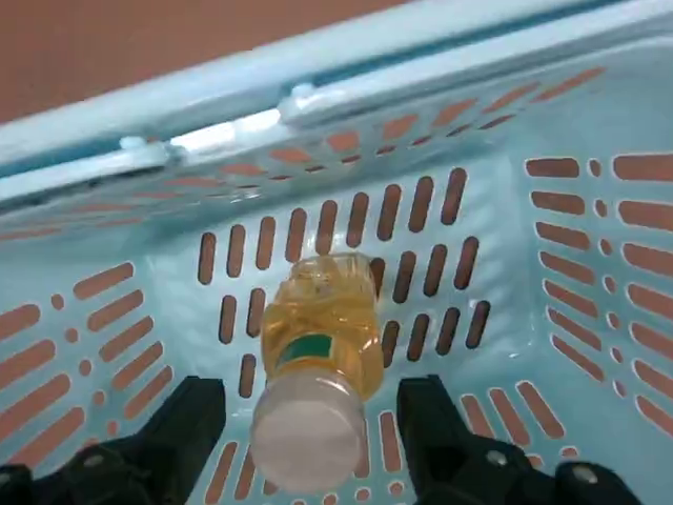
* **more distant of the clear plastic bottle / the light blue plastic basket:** The light blue plastic basket
